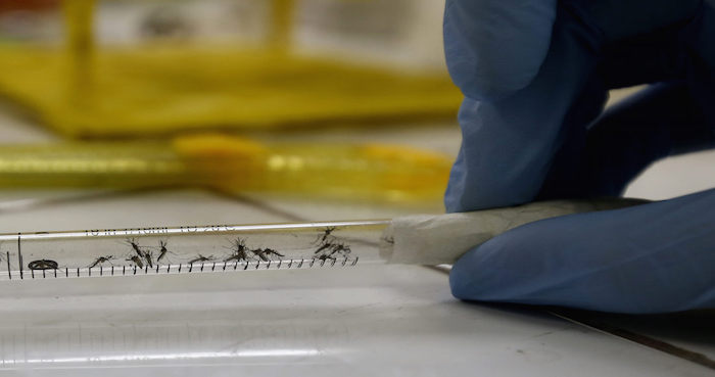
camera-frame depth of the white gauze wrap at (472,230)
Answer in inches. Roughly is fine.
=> Approximately 11 inches
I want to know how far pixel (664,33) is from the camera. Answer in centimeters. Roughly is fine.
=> Approximately 28 centimeters
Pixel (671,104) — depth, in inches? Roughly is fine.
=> Approximately 12 inches
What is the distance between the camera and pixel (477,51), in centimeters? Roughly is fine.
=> Approximately 26 centimeters
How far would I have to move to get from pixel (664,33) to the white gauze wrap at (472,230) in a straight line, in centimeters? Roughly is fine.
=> Approximately 6 centimeters
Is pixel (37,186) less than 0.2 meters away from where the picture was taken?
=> Nope
